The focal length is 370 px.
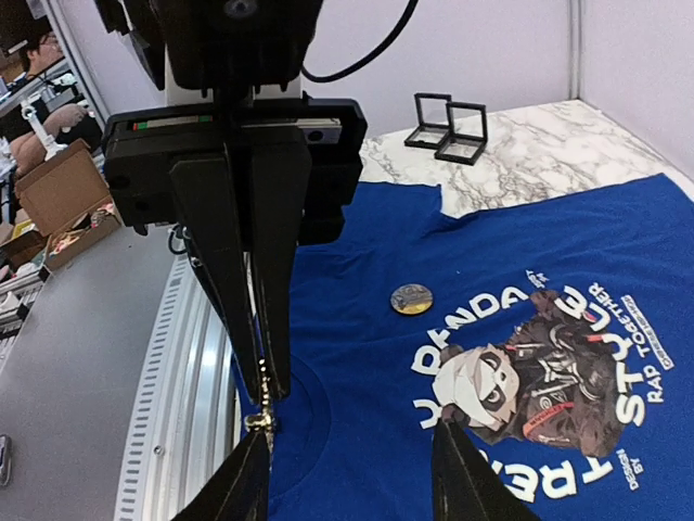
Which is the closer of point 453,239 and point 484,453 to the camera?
point 484,453

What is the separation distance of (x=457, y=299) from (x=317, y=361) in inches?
6.10

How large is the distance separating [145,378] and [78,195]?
572 millimetres

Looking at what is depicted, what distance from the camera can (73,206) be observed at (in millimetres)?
719

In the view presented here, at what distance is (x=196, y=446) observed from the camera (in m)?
0.315

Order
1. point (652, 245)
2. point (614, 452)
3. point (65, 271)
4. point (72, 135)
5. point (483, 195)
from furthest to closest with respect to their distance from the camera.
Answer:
1. point (72, 135)
2. point (65, 271)
3. point (483, 195)
4. point (652, 245)
5. point (614, 452)

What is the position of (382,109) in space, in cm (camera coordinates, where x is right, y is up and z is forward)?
(9.0, 30.6, 72.4)

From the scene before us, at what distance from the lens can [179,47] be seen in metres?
0.075

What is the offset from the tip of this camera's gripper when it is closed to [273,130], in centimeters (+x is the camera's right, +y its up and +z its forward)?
(-2.3, 9.5, 2.8)

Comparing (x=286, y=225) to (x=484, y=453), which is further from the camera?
(x=484, y=453)

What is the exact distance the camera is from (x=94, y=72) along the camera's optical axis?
0.579 m

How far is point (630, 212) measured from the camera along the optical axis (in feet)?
1.275

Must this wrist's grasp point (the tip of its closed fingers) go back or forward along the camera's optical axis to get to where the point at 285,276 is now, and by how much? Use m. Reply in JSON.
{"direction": "forward", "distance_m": 0.018}

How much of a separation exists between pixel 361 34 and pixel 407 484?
70.2cm

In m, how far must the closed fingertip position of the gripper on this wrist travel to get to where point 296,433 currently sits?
0.231

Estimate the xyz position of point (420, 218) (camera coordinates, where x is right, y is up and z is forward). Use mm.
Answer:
(105, 51, 473)

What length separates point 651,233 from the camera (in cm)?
35.5

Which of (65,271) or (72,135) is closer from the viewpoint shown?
(65,271)

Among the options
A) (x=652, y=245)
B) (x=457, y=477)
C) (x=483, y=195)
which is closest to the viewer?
(x=457, y=477)

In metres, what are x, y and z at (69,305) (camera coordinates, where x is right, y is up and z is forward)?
(-0.475, -0.083, 0.541)

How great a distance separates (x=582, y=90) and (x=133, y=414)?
1016 millimetres

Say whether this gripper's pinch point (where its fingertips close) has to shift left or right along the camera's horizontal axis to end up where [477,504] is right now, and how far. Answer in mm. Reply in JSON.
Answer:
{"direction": "right", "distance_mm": 26}

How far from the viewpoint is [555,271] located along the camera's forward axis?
358 millimetres

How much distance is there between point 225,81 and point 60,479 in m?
0.476

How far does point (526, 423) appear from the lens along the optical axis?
0.260 meters

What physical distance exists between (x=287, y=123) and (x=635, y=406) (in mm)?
342

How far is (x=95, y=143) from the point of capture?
1.250 m
